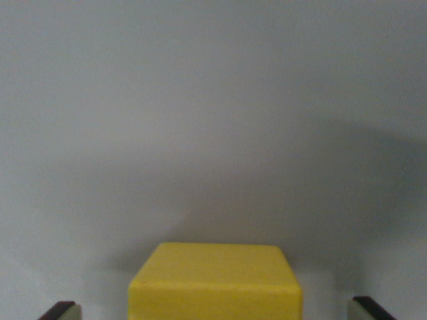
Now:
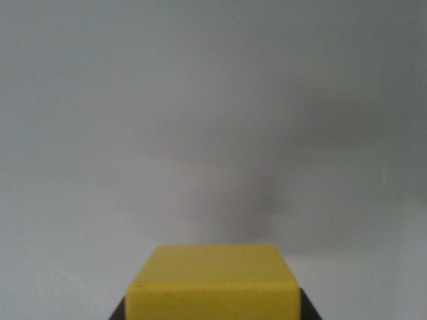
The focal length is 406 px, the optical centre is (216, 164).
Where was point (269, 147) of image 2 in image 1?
[294, 94]
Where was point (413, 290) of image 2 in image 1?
out of view
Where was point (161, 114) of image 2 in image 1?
[148, 49]
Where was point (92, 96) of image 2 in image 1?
[53, 24]
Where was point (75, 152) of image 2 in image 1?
[30, 102]
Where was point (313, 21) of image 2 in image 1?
out of view
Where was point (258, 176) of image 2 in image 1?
[280, 134]
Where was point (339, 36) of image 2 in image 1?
out of view
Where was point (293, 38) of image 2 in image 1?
out of view
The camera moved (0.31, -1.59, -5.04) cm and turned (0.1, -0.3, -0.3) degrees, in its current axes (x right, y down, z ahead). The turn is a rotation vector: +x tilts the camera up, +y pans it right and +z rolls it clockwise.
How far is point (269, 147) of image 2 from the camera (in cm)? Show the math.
Match in image 1: (294, 94)
Lens distortion: small
Corrected for the turn = (294, 94) rotated by (-0.1, 0.3, 0.3) degrees = (297, 95)
Parallax in y = 95 − 147 = -52 px
Pixels from centre = 95 − 164 = -69 px
Depth = (focal length × move down − pixels from centre × move ahead) / parallax = (406 × (-1.59) − (-69) × (-5.04)) / (-52) = (-645.54 − 347.76) / (-52) = -993.3 / (-52) = 19.1 cm
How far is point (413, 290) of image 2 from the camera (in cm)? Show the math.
Match in image 1: out of view, so can't triangulate
Estimated depth ≈ 19.4 cm
